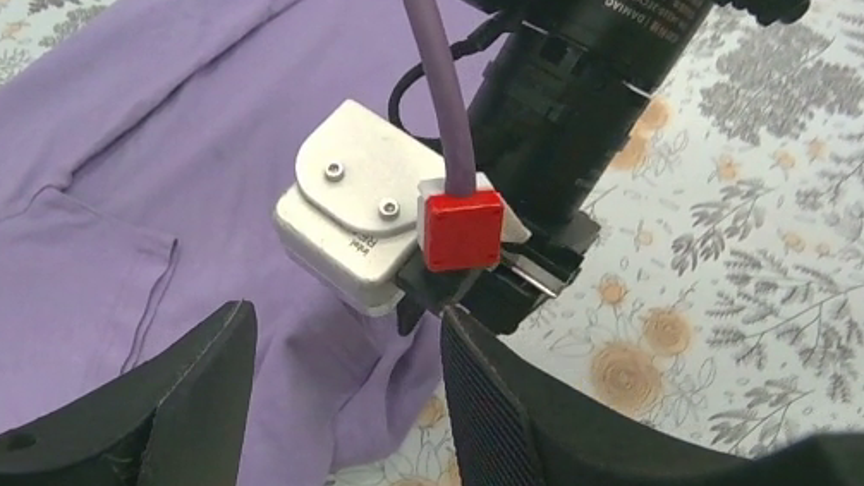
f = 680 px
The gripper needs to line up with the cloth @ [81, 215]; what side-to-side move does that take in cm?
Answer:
16 left
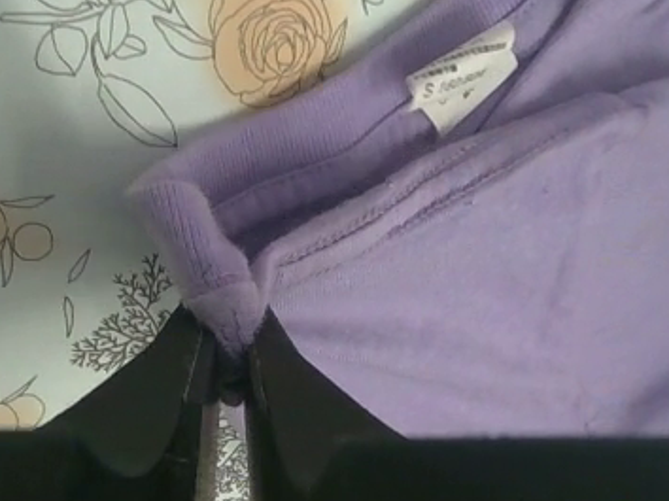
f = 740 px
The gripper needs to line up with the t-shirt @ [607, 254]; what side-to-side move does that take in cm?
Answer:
11 right
